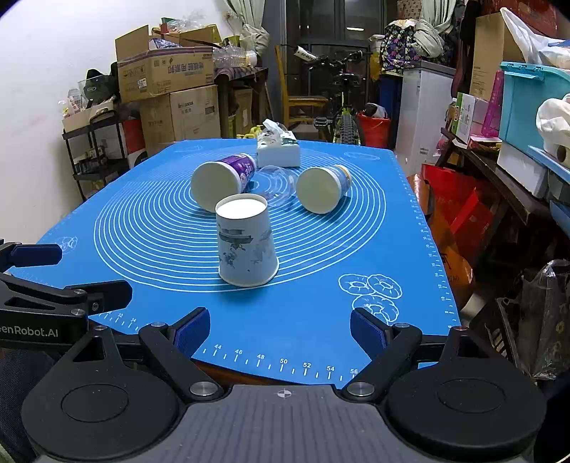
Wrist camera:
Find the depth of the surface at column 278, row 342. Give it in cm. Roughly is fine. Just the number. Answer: 22
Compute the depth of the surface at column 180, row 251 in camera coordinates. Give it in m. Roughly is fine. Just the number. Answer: 0.32
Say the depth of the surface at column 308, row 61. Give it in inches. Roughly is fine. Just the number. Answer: 49
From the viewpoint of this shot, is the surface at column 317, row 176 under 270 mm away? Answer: No
